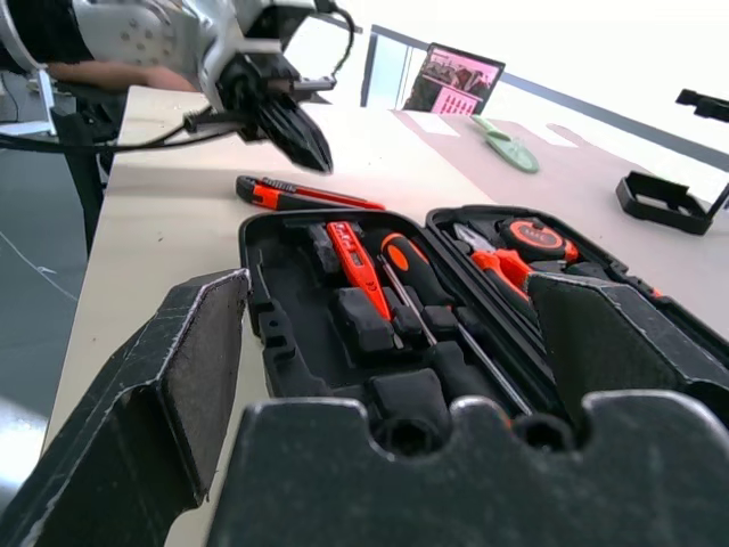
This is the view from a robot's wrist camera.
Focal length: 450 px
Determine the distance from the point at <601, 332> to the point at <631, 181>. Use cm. roughly 63.0 cm
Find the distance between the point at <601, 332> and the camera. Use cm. roughly 7.3 cm
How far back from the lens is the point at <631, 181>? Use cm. roughly 59.9 cm
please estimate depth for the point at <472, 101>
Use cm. roughly 101.7 cm
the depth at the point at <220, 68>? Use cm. roughly 31.9 cm
